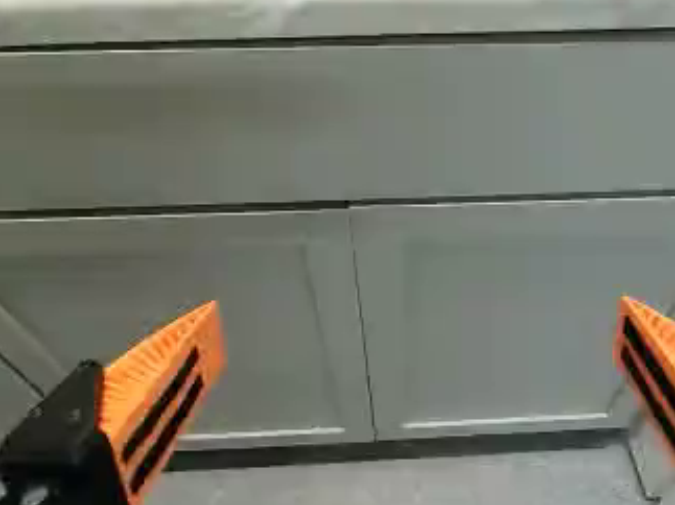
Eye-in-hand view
Hey, which is nearer the camera, pixel column 161, row 211 or pixel column 586, row 357? Answer in a sentence.
Of the two, pixel column 161, row 211 and pixel column 586, row 357, the one nearest the camera is pixel column 161, row 211.
How far away does pixel column 143, row 349 sit from the point where this was shot? No need to be exact. Answer in a sentence.
From the viewpoint of this photo, pixel column 143, row 349 is 6 inches away.
distance camera pixel column 65, row 247
No need to be exact. Answer in a sentence.
The estimated depth of pixel column 65, row 247 from the camera is 22 inches.
